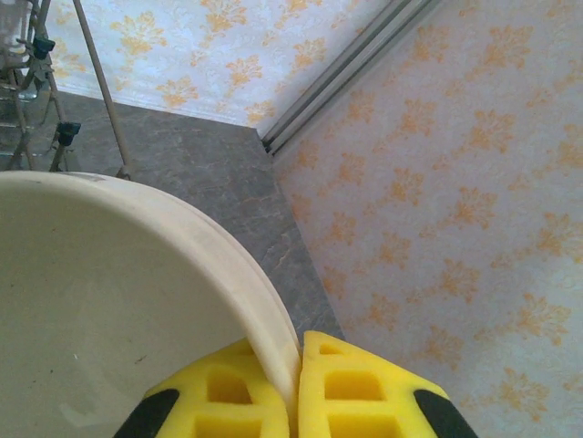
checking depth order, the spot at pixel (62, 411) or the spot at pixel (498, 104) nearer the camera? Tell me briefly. Should be the spot at pixel (62, 411).
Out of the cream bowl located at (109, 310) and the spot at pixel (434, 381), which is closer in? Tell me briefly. The cream bowl located at (109, 310) is closer.
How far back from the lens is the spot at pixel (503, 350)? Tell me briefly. Its depth is about 42.4 cm.
